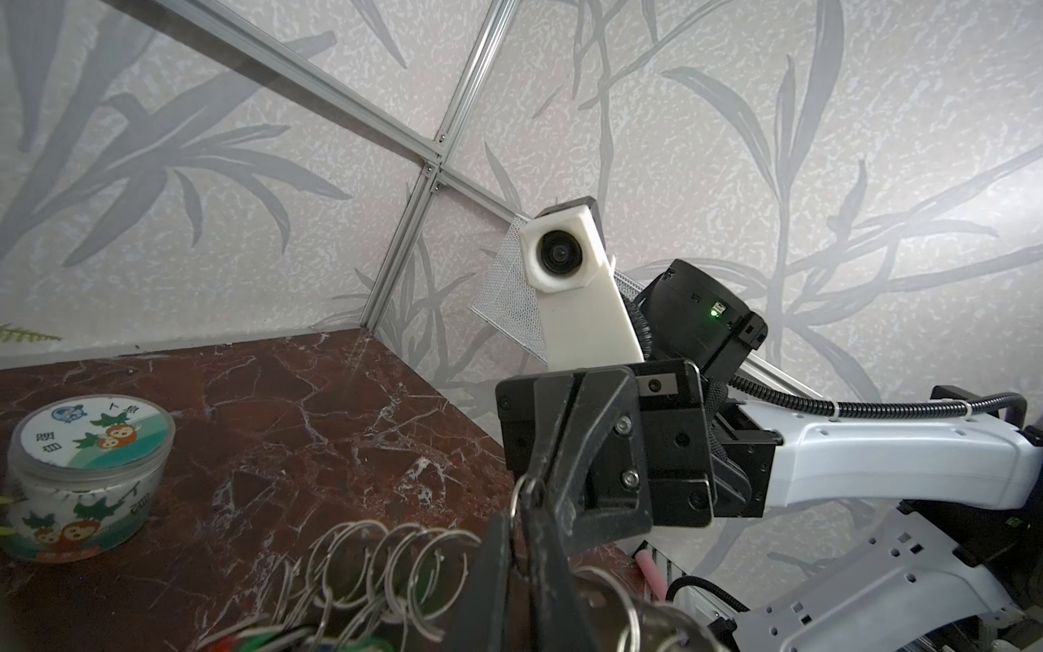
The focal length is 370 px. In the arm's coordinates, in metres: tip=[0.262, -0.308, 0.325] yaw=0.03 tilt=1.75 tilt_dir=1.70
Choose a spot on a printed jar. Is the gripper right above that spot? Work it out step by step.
Printed jar: at (88, 451)
Spot straight below the gripper: below the image
Error right in the image ≈ -0.235 m
Error up in the image ≈ 0.164 m
Image right, in the arm's axes = (cos(yaw), sin(yaw)) = (cos(0.03), sin(0.03)) = (1.000, 0.030)
Image up, in the arm's axes = (-sin(yaw), cos(yaw)) = (-0.030, 1.000)
Move = error right × image right + error up × image up = -0.235 × (1.000, 0.030) + 0.164 × (-0.030, 1.000) = (-0.240, 0.157) m
Target = tip + move = (0.262, -0.308) + (-0.240, 0.157) = (0.022, -0.151) m
Length of the move = √((-0.240)² + 0.157²) = 0.287 m
Lined up (within 0.02 m)? 0.287 ≥ 0.02, so no
